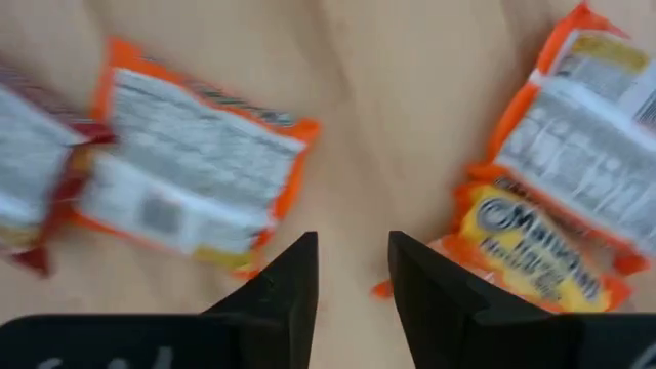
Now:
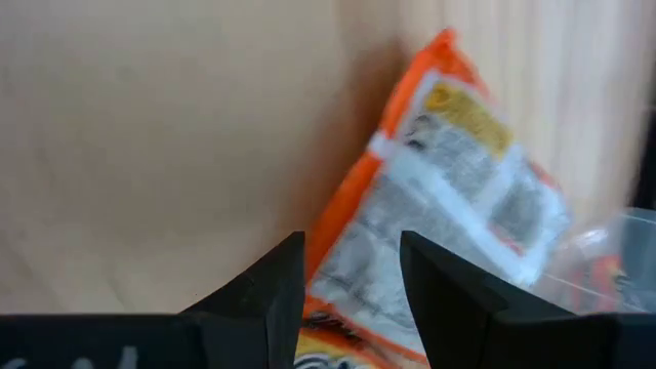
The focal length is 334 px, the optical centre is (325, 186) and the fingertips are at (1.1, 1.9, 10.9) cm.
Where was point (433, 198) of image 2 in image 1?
[579, 102]
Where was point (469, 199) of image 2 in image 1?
[613, 101]
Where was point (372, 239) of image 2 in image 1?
[536, 127]
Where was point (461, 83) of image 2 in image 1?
[599, 31]
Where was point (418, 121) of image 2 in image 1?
[565, 59]
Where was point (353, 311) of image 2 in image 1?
[523, 171]
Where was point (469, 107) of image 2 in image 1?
[606, 45]
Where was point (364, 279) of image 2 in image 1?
[531, 152]
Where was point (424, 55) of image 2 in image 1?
[566, 20]
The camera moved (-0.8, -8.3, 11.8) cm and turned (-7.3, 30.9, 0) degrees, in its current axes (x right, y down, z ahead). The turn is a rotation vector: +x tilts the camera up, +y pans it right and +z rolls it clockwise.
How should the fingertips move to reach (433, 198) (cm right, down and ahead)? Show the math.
Same point in image 1: (579, 102)
Lens distortion: small
Without the rotation = (579, 102) rotated by (7.3, -30.9, 0) degrees = (366, 77)
Shift in y = 77 - 198 = -121 px
Pixels from centre = 77 - 186 = -109 px
Depth = (focal length * move down - pixels from centre * move ahead) / shift = (334 * (-8.3) - (-109) * 11.8) / (-121) = (-2772.2 - (-1286.2)) / (-121) = -1486 / (-121) = 12.3 cm
Right of the camera = (x - centre x) * depth / focal length = (433 - 325) * 12.3 / 334 = 4.0 cm
Down from the camera = (y - centre y) * depth / focal length = (198 - 186) * 12.3 / 334 = 0.4 cm
Offset = (right, down, depth) - fingertips = (4.0, 0.4, 12.3) - (1.1, 1.9, 10.9) = (2.9, -1.5, 1.4) cm
If I closed now, would that point be between the fingertips? no
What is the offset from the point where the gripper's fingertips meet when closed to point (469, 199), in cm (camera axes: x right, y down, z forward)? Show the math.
Same point in image 1: (613, 101)
Lens distortion: small
Without the rotation = (613, 101) rotated by (7.3, -30.9, 0) degrees = (388, 79)
Shift in y = 79 - 199 = -120 px
Pixels from centre = 79 - 186 = -107 px
Depth = (focal length * move down - pixels from centre * move ahead) / shift = (334 * (-8.3) - (-107) * 11.8) / (-120) = (-2772.2 - (-1262.6)) / (-120) = -1509.6 / (-120) = 12.6 cm
Right of the camera = (x - centre x) * depth / focal length = (469 - 325) * 12.6 / 334 = 5.4 cm
Down from the camera = (y - centre y) * depth / focal length = (199 - 186) * 12.6 / 334 = 0.5 cm
Offset = (right, down, depth) - fingertips = (5.4, 0.5, 12.6) - (1.1, 1.9, 10.9) = (4.3, -1.4, 1.7) cm
If I closed now, would that point be between the fingertips? no
